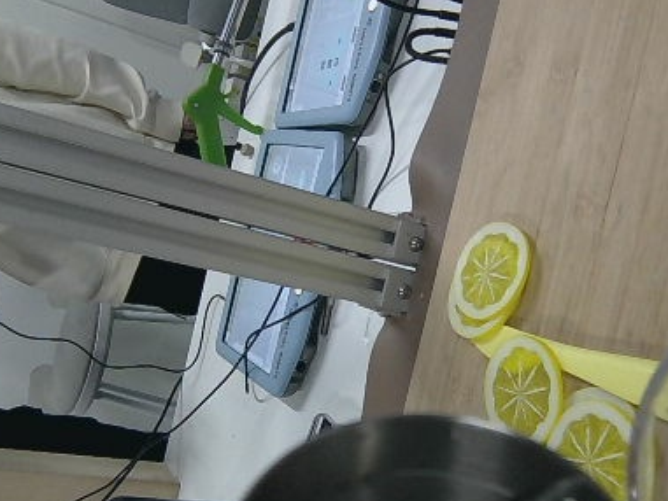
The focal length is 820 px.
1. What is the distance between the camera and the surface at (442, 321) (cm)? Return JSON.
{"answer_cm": 49.8}
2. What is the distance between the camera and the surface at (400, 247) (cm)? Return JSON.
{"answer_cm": 54.6}
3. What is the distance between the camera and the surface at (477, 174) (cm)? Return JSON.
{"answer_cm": 50.1}
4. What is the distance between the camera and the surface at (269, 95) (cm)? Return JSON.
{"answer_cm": 116.8}
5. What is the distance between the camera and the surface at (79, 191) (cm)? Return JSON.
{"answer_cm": 45.2}
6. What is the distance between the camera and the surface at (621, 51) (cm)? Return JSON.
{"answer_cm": 41.7}
